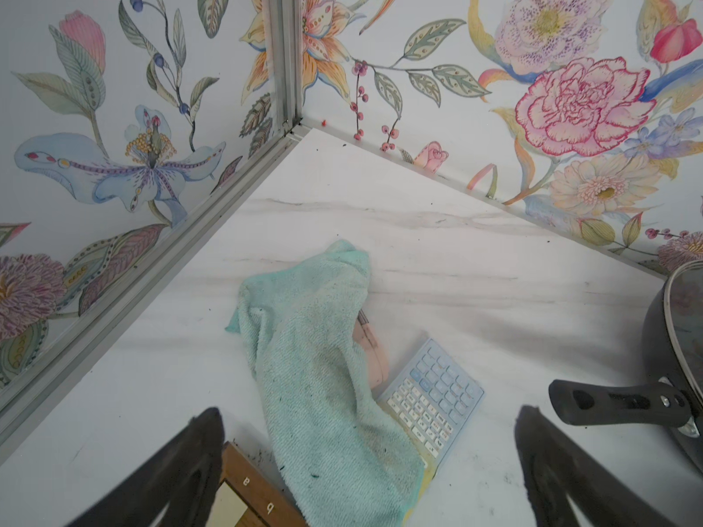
Operator: Where is the pale mint-green terry cloth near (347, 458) relative to my fingertips, in my own frame? Measure in centimeters. Just the number. Positive means right and up and forward.
Robot: -2.0, -16.2, 8.6
